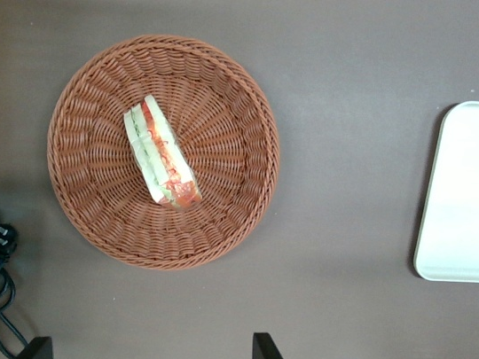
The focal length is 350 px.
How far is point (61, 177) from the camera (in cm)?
44.2
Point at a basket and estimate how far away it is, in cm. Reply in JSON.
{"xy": [223, 213], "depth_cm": 49.3}
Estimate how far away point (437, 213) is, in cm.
51.2
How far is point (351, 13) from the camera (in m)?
0.452
